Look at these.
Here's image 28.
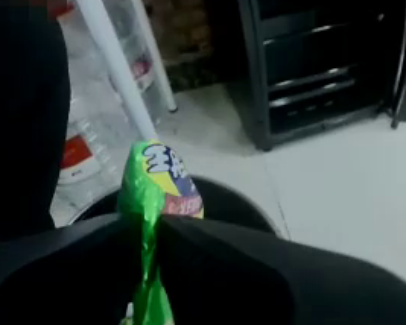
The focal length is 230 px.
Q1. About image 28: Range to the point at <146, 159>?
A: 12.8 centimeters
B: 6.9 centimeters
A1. A

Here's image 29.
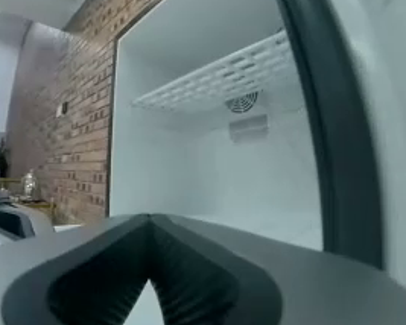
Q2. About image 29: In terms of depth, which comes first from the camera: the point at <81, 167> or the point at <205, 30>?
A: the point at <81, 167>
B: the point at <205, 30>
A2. B

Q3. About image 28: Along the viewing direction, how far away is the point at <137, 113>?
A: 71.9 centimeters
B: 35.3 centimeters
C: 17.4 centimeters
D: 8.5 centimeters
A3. B

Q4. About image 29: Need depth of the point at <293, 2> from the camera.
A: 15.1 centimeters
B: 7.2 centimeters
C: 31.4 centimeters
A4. A

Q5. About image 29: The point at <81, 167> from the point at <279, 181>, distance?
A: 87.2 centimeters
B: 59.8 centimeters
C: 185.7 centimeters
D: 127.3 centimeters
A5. D

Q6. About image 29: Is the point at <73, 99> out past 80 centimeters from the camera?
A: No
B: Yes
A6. B

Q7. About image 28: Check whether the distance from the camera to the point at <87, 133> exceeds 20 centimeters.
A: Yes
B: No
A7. A

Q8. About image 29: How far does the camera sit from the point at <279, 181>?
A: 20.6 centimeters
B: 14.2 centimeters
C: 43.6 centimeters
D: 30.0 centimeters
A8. C

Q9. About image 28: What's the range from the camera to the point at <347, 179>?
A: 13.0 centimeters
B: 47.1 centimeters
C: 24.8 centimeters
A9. B

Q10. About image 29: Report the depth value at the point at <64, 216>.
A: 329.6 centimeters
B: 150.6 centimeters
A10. B

